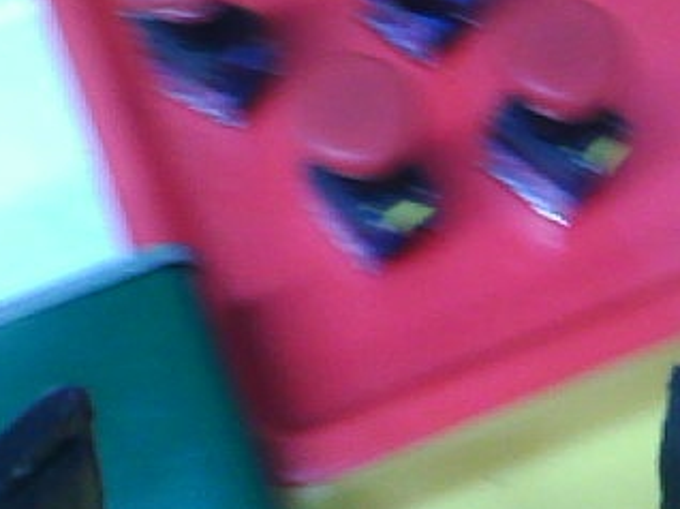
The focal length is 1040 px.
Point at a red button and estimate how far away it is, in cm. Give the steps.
Pixel: (360, 108)
Edge pixels: (359, 56), (359, 178)
Span in pixels = 178 − 56 = 122 px
Physical span ≈ 3.7 cm
Depth = focal length × physical span ÷ span in pixels = 1040 × 3.7 ÷ 122 = 31.5 cm
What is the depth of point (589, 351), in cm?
31.2
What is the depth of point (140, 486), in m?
0.264
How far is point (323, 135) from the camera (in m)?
0.299
